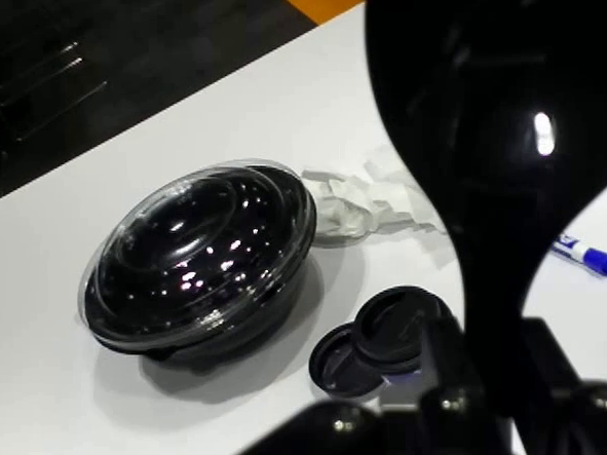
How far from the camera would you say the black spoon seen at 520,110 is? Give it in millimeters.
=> about 139 mm
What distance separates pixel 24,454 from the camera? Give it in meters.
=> about 0.779 m
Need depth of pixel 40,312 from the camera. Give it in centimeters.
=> about 96.4 cm
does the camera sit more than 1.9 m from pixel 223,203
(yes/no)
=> no
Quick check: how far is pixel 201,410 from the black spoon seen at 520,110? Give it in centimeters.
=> about 63.1 cm
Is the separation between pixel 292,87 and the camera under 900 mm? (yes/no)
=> no
